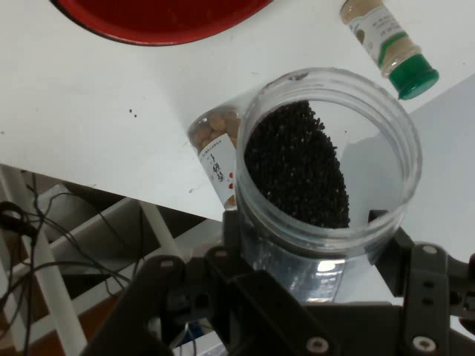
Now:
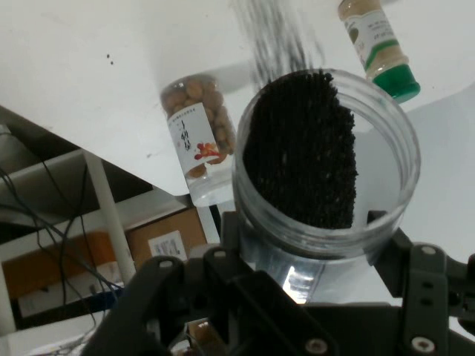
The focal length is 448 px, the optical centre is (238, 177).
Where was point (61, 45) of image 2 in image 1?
[86, 111]
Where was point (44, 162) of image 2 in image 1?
[100, 213]
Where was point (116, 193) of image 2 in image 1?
[173, 229]
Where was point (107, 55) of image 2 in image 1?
[130, 110]
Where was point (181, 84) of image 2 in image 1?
[205, 120]
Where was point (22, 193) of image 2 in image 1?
[87, 246]
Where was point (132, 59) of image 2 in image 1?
[153, 108]
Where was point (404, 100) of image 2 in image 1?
[425, 89]
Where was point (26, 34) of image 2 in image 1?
[52, 108]
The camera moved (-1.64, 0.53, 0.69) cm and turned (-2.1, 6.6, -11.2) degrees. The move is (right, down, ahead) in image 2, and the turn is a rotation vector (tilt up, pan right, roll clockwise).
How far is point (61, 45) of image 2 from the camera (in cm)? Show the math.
In image 1: (86, 111)
Lens distortion: small
Without the rotation = (86, 111) rotated by (2.1, -6.6, 11.2) degrees = (43, 56)
Shift in x = 43 − 61 = -18 px
Pixels from centre = 43 − 238 = -195 px
Depth = (focal length × move right − pixels from centre × move ahead) ÷ shift = (448 × (-1.64) − (-195) × 0.69) ÷ (-18) = (-734.72 − (-134.55)) ÷ (-18) = -600.17 ÷ (-18) = 33.3 cm
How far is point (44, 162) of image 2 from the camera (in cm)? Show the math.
In image 1: (100, 213)
Lens distortion: small
Without the rotation = (100, 213) rotated by (2.1, -6.6, 11.2) degrees = (39, 164)
Shift in x = 39 − 44 = -5 px, too small to triangulate
Depth by eye ≈ 129.1 cm
